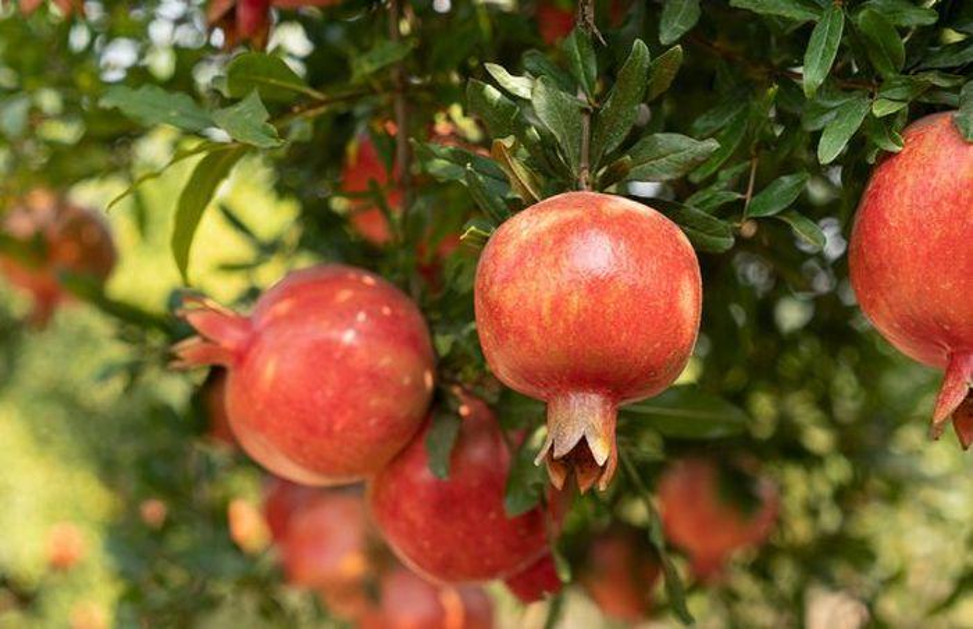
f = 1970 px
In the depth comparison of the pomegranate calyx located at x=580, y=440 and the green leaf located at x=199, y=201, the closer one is the pomegranate calyx.
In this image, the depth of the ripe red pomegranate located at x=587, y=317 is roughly 26.5 in.
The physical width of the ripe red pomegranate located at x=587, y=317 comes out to 3.1 in.
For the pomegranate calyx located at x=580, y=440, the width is 0.9 in.
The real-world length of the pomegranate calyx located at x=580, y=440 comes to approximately 1.3 in.
